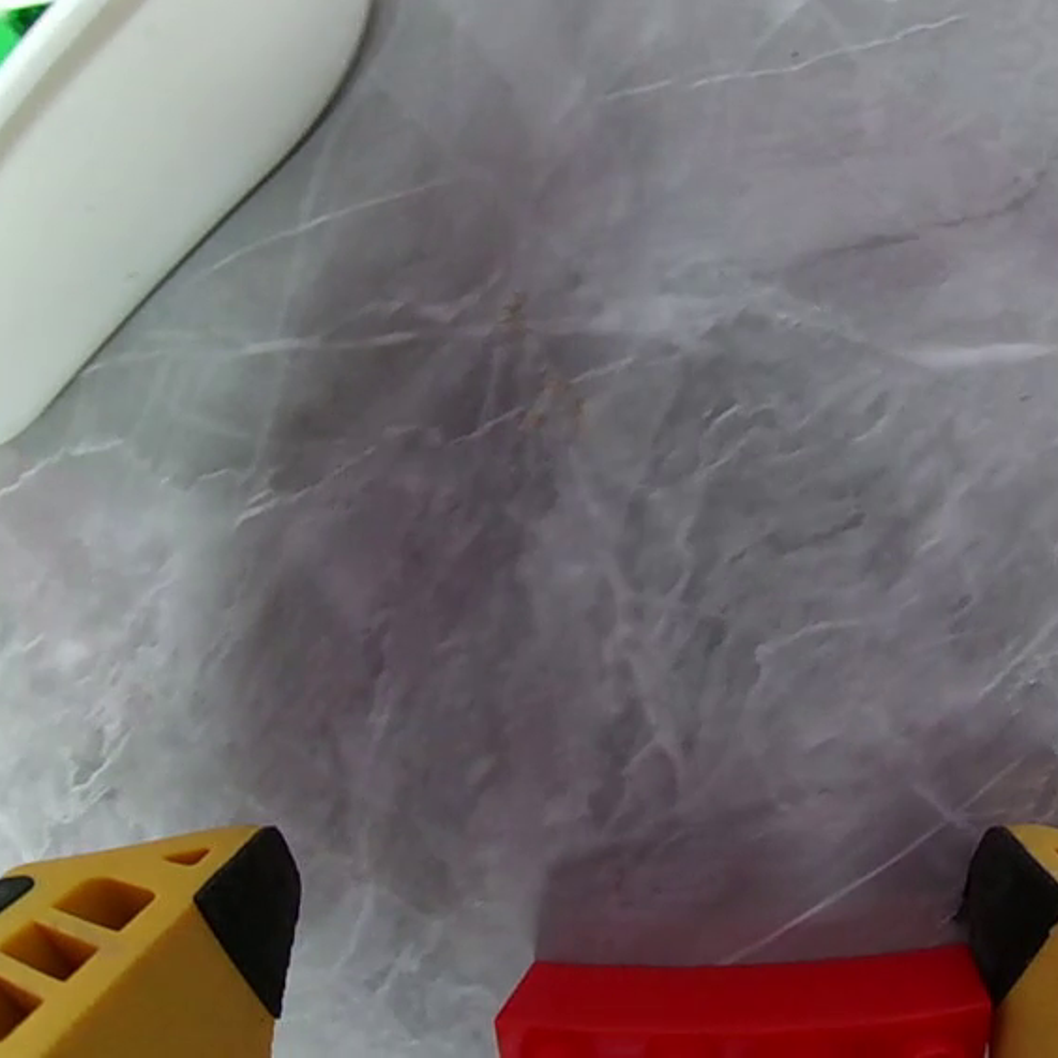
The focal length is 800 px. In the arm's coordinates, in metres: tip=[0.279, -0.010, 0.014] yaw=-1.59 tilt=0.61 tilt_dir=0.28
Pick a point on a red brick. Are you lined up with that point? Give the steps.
Red brick: pixel (745, 1012)
Where the gripper would land, going straight down: (655, 857)
Gap right in the picture ~ 0.014 m
Gap up in the picture ~ -0.016 m
Picture right, in the arm's axes = (cos(yaw), sin(yaw)) = (cos(-1.59), sin(-1.59)) = (-0.019, -1.000)
Picture up, in the arm's axes = (-sin(yaw), cos(yaw)) = (1.000, -0.019)
Move = gap right * picture right + gap up * picture up = 0.014 * (-0.019, -1.000) + (-0.016) * (1.000, -0.019) = (-0.016, -0.014) m
Target = tip + move = (0.279, -0.010) + (-0.016, -0.014) = (0.263, -0.024) m
Distance to move = sqrt((-0.016)**2 + (-0.014)**2) = 0.021 m
Lined up (within 0.02 m)? 0.021 >= 0.02, so no
